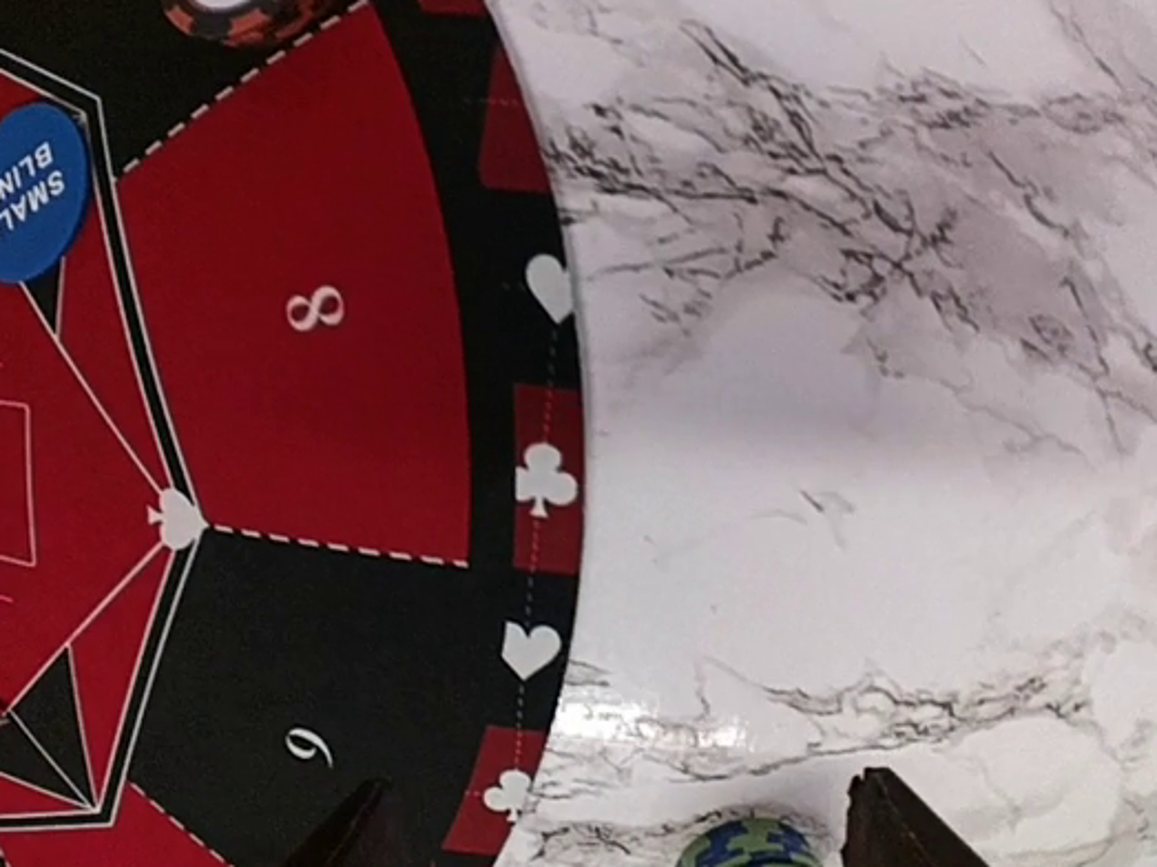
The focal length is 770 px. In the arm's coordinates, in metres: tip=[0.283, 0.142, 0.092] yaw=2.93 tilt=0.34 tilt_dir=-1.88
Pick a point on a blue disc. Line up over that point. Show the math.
Blue disc: at (27, 195)
Going straight down, the gripper lands at: (613, 611)
Gap right in the image ≈ -0.153 m
Gap up in the image ≈ 0.108 m
Image right, in the arm's axes = (cos(yaw), sin(yaw)) = (cos(2.93), sin(2.93)) = (-0.978, 0.210)
Image up, in the arm's axes = (-sin(yaw), cos(yaw)) = (-0.210, -0.978)
Move = gap right × image right + gap up × image up = -0.153 × (-0.978, 0.210) + 0.108 × (-0.210, -0.978) = (0.127, -0.138) m
New position = tip + move = (0.283, 0.142) + (0.127, -0.138) = (0.410, 0.004) m
Length of the move = √(0.127² + (-0.138)²) = 0.188 m
Lined up before moving (within 0.02 m)? 0.188 ≥ 0.02, so no
